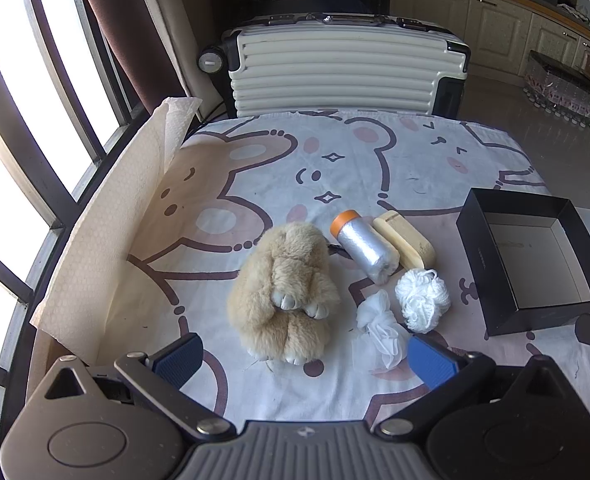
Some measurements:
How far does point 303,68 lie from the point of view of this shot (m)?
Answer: Around 0.545 m.
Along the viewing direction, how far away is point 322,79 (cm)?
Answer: Roughly 56.3 cm from the viewpoint.
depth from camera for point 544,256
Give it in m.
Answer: It's roughly 0.362 m from the lens.
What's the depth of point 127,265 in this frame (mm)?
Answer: About 430 mm.
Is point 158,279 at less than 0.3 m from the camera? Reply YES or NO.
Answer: NO
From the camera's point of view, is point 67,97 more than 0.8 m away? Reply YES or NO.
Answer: NO
